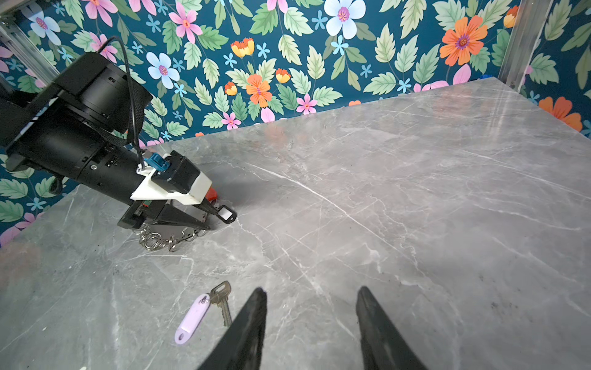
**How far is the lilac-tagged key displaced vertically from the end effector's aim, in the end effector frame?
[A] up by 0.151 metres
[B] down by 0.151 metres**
[B]

